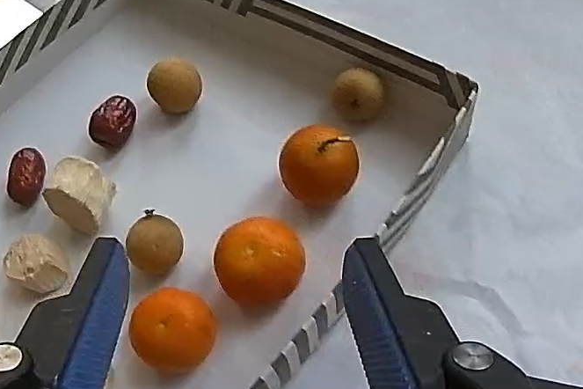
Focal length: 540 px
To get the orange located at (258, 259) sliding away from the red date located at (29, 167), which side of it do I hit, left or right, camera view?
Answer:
left
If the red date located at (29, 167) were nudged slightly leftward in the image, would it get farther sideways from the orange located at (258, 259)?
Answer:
yes
